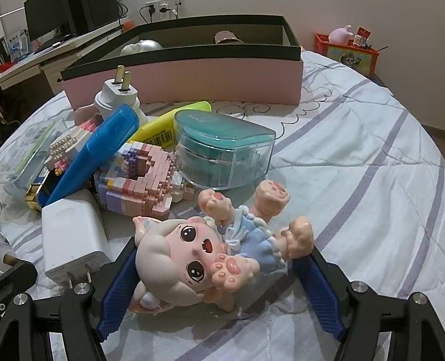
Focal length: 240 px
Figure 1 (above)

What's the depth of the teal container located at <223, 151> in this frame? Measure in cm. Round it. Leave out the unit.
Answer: 12
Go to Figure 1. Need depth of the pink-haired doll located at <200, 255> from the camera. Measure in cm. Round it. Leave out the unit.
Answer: 8
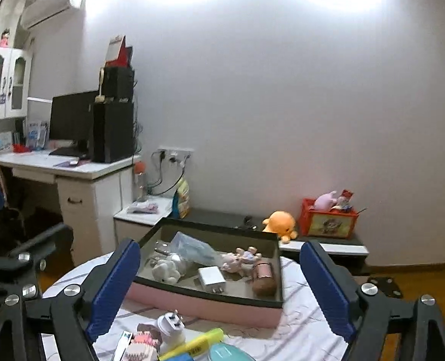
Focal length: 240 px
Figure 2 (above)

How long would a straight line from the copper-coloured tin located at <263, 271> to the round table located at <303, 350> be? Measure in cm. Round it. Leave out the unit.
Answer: 16
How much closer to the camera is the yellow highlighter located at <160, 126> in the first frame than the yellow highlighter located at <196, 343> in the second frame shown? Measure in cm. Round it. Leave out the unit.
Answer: 9
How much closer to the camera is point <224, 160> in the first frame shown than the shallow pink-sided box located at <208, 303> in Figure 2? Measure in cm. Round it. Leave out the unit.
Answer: 19
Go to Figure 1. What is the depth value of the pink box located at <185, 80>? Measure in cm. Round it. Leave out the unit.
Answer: 21
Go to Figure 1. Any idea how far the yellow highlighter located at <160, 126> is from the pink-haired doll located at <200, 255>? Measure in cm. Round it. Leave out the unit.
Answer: 12
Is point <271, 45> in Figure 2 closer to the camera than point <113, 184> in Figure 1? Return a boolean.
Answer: False
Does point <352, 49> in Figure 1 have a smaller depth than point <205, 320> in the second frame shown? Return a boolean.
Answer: False
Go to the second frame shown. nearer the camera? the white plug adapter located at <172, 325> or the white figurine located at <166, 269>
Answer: white plug adapter
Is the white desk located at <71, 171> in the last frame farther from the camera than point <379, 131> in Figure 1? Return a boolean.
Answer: True
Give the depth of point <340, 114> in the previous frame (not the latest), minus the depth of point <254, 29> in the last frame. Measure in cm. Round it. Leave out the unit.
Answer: -105
